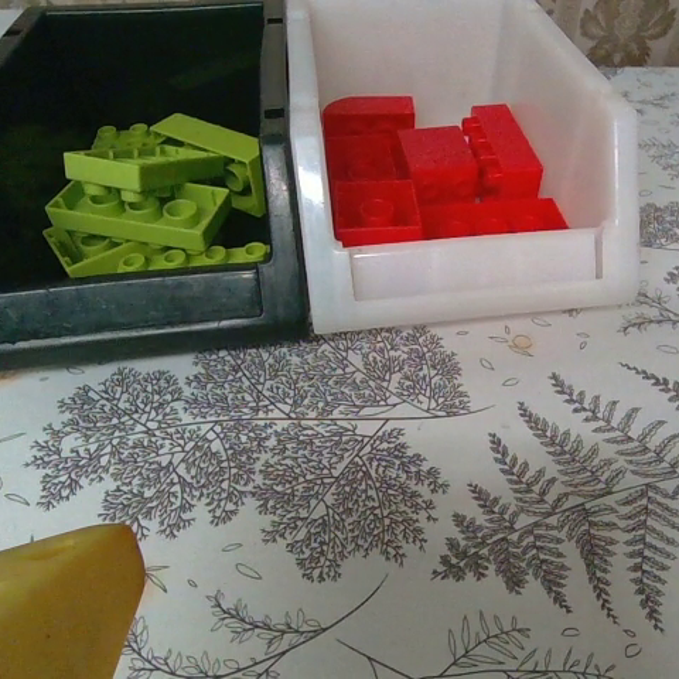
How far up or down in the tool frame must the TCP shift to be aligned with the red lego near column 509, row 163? 38 mm up
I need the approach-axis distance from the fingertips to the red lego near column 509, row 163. 191 mm
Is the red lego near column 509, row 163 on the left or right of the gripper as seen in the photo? right
